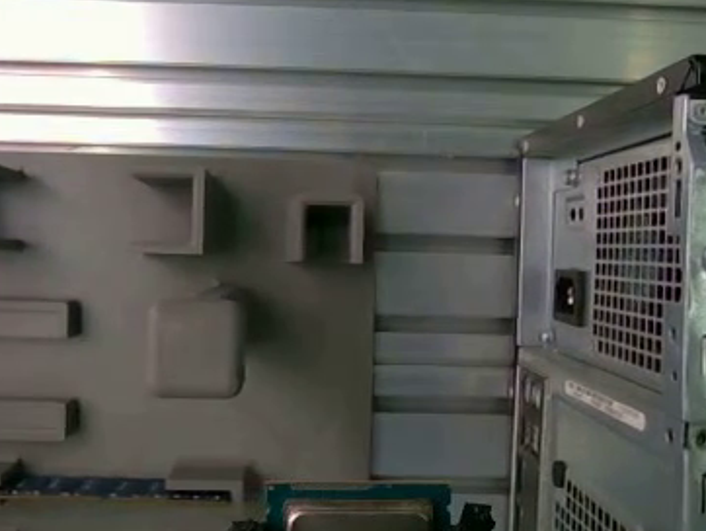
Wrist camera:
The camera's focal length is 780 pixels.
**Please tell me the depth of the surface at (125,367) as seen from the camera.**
About 369 millimeters.

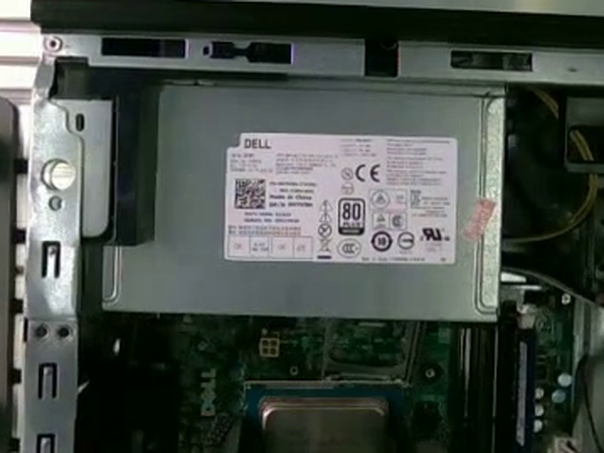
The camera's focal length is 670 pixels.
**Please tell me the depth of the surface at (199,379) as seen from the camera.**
About 370 millimeters.

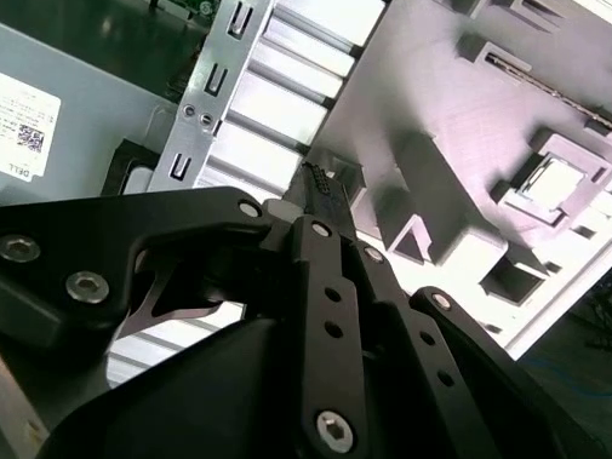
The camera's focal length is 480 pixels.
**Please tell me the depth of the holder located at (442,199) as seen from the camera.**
About 279 millimeters.

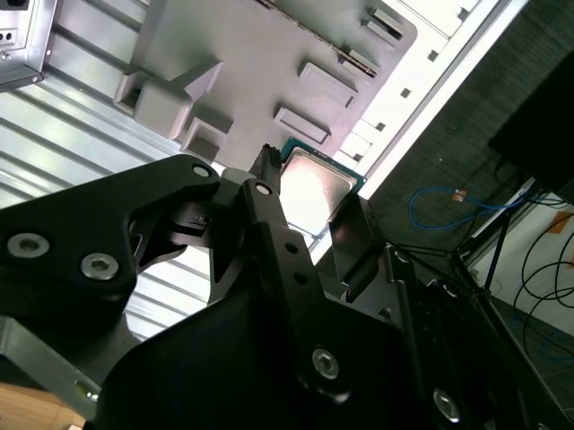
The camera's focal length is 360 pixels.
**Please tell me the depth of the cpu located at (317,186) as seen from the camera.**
About 160 millimeters.

